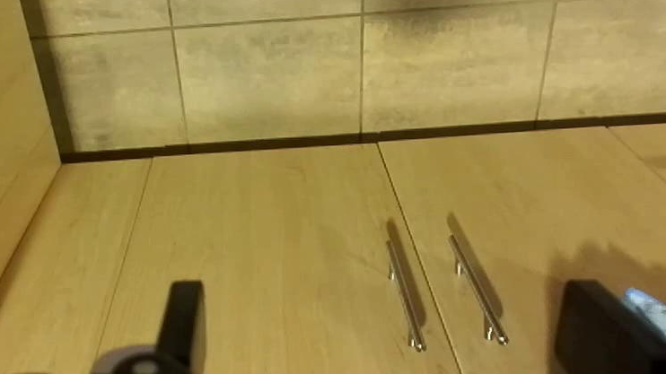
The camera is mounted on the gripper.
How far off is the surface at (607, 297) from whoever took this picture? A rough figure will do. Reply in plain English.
The surface at (607, 297) lies at roughly 15 cm from the camera.
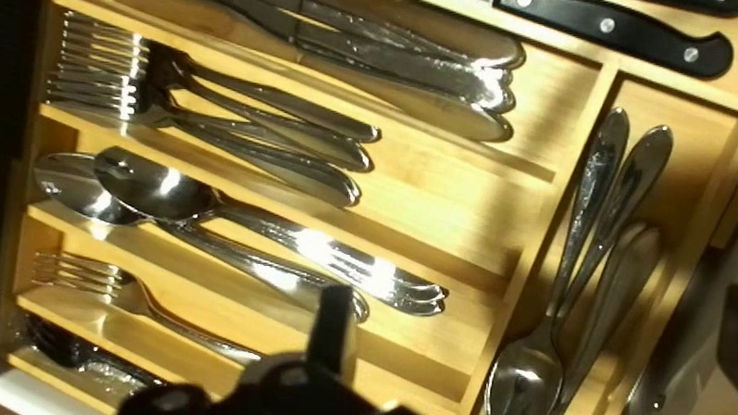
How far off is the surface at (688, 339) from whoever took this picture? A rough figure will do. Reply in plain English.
The surface at (688, 339) lies at roughly 28 cm from the camera.
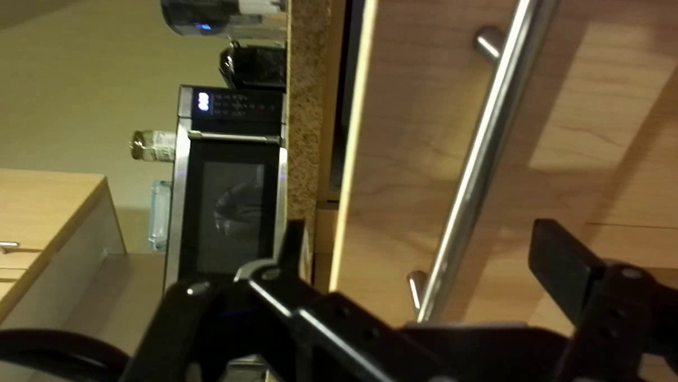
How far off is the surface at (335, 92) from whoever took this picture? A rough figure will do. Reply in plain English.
The surface at (335, 92) lies at roughly 45 cm from the camera.
